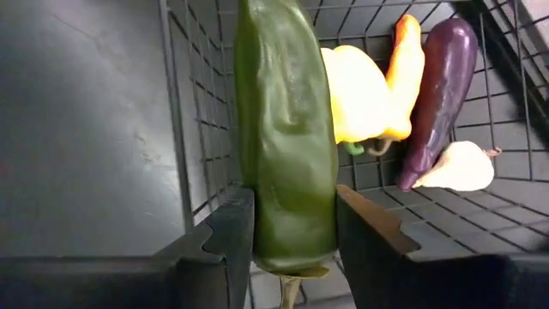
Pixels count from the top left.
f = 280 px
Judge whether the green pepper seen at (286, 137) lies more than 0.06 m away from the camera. yes
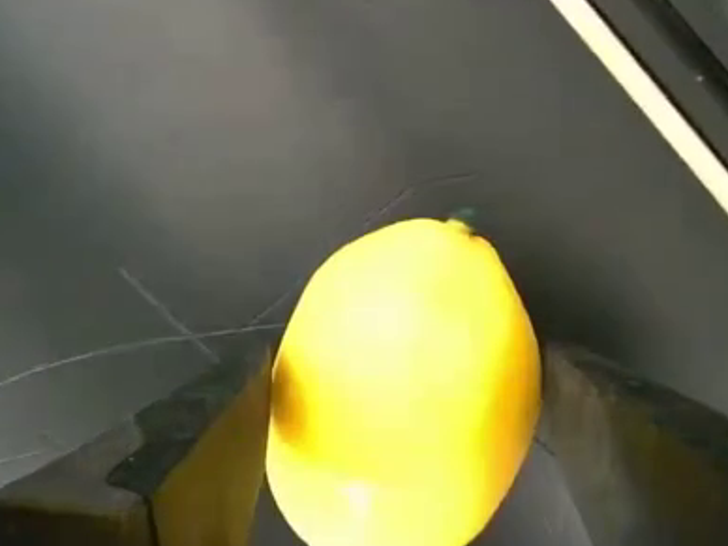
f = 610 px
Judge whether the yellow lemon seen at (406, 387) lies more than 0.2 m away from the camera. no
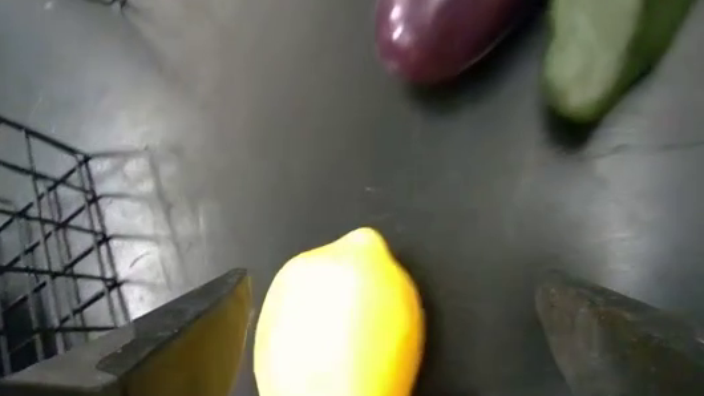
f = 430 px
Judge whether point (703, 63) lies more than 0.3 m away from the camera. no
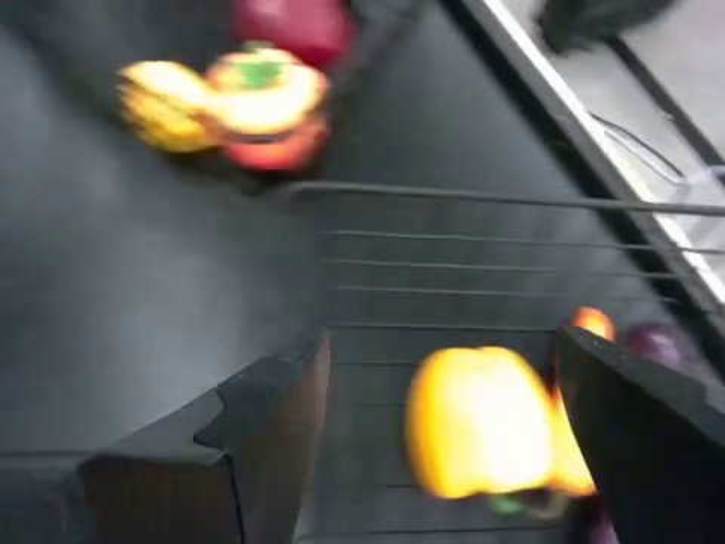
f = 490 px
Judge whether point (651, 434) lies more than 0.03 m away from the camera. yes
